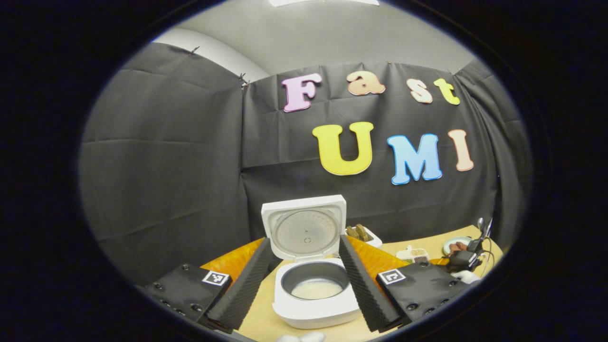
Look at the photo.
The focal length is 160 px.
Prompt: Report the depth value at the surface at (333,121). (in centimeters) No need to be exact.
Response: 89 centimeters

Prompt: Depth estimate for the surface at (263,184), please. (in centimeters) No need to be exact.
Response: 99 centimeters

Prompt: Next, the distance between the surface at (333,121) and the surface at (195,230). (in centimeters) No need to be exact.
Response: 107 centimeters

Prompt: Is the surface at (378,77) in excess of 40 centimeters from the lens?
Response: Yes

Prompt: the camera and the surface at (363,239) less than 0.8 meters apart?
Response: Yes

